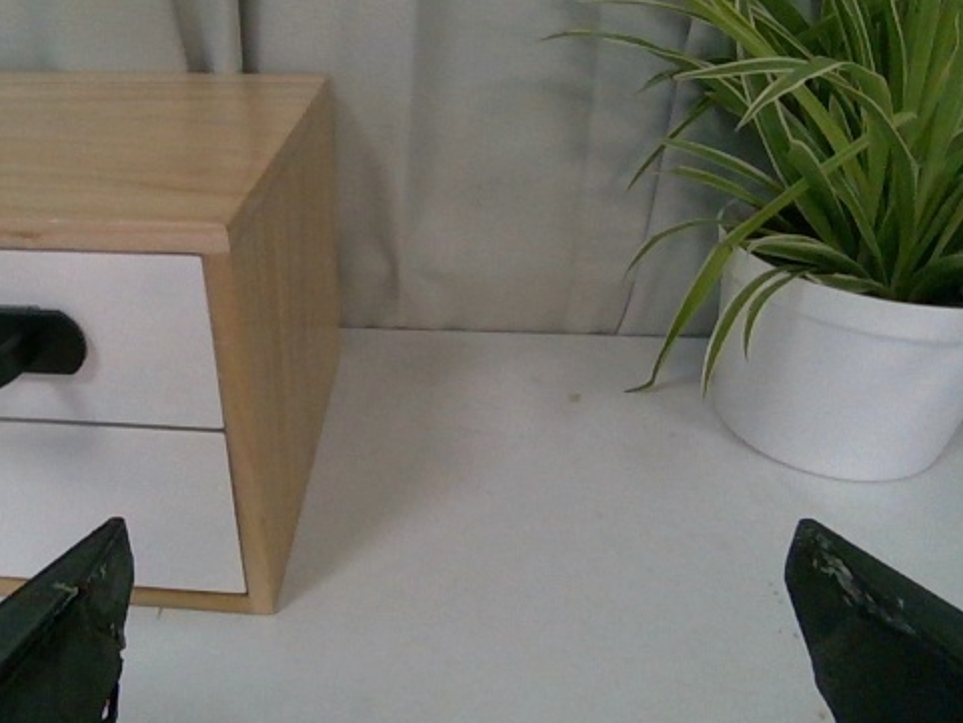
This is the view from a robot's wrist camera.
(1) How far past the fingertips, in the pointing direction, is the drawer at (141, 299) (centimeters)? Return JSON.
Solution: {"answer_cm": 19.7}
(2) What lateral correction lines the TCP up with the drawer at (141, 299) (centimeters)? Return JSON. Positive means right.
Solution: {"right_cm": -9.9}
